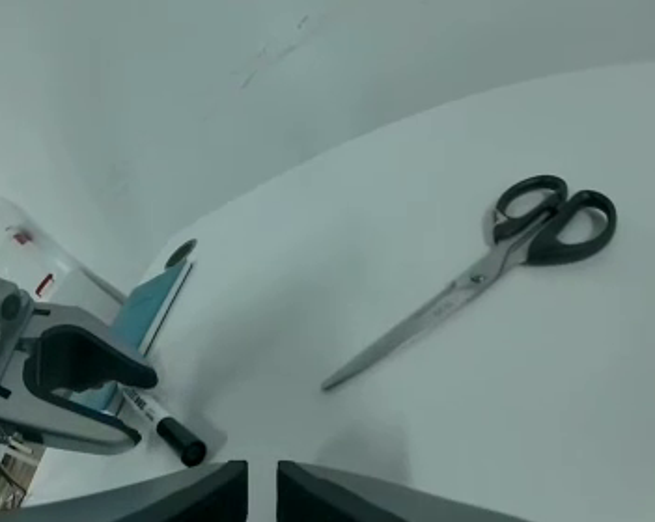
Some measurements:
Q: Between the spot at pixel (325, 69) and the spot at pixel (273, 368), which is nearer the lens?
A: The spot at pixel (273, 368)
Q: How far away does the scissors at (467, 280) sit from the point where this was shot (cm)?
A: 14.5 cm
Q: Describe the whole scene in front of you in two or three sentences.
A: I see a white table with a curved edge, and a pair of scissors with dark handles lying on it. On the left, a blue-green book or notebook and a marker with a black cap are partly hidden behind a grey and black mechanical gripper. The tips of my own gripper's fingers show along the bottom edge.
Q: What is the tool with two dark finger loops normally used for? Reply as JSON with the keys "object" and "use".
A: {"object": "scissors", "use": "cutting things such as paper or fabric"}
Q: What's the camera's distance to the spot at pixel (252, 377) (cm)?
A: 16.0 cm
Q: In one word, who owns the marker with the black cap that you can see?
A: Unknown
